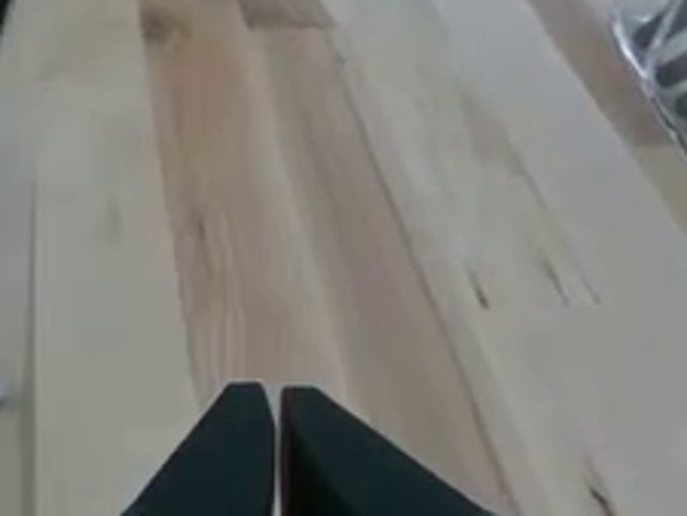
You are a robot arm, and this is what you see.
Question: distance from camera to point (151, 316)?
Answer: 28.8 centimetres

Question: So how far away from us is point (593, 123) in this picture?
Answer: 39.9 centimetres

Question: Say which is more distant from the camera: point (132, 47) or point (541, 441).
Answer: point (132, 47)

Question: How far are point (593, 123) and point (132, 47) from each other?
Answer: 18.1 centimetres

